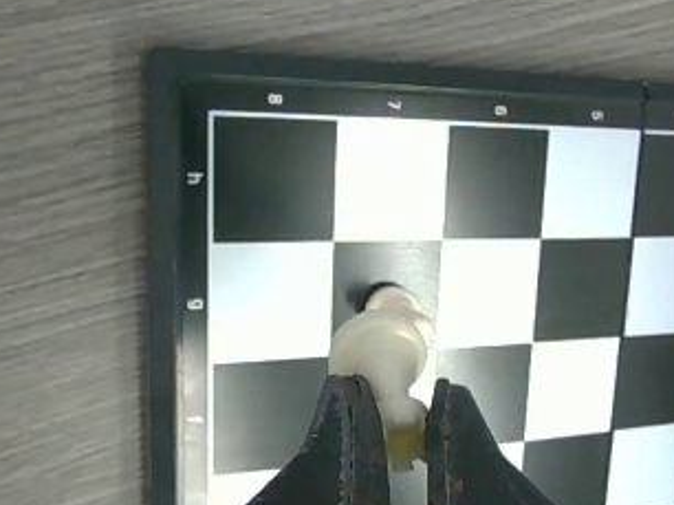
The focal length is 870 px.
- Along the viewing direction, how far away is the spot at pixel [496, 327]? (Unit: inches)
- 9.9 inches
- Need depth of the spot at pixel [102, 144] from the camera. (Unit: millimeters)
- 226 millimeters
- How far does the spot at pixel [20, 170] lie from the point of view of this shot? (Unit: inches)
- 8.7 inches
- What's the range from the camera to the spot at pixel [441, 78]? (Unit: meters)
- 0.233 meters
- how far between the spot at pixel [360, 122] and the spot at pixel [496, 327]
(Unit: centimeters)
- 7.3 centimeters
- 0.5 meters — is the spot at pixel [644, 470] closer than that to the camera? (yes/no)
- Yes
